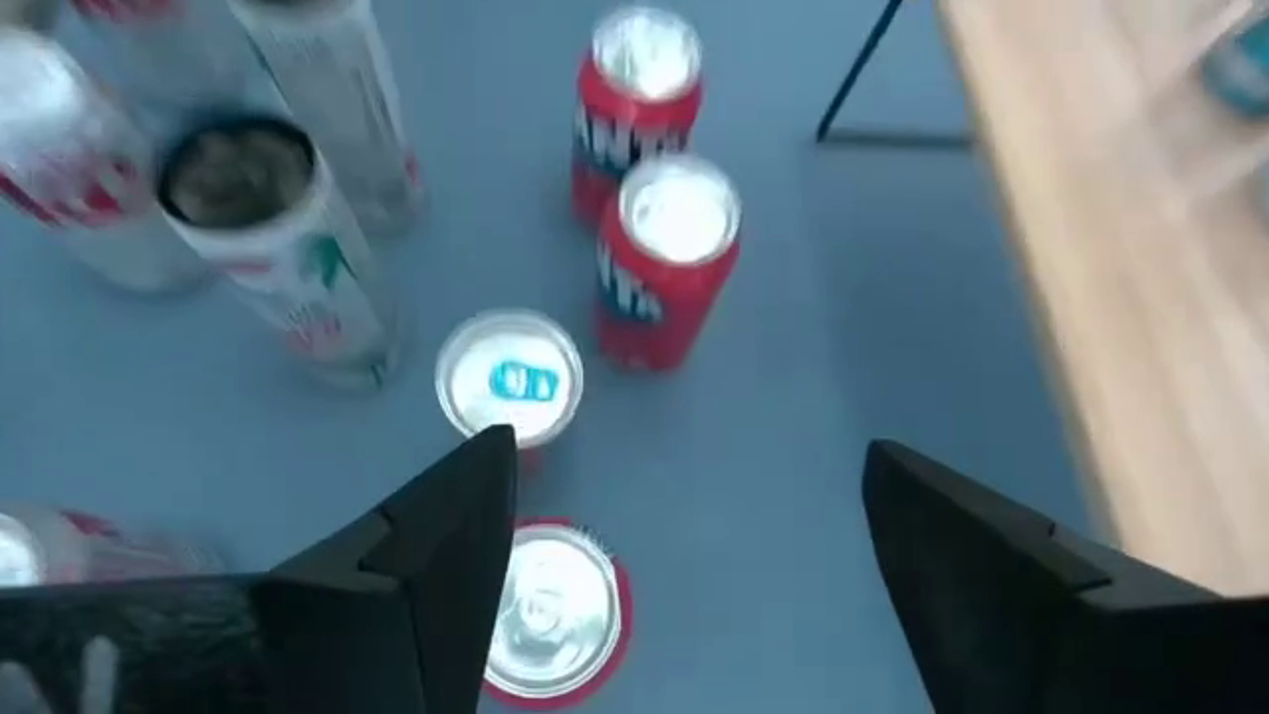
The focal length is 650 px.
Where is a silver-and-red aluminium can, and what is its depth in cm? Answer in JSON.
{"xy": [641, 66], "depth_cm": 31.4}
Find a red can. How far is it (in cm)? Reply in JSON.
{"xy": [671, 217], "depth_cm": 28.5}
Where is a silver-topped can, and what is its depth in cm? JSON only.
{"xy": [248, 195], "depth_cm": 23.5}
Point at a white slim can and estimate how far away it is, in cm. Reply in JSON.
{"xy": [314, 36], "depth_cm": 28.3}
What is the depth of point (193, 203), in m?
0.231
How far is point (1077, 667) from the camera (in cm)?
6.3
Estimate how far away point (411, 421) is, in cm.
36.4
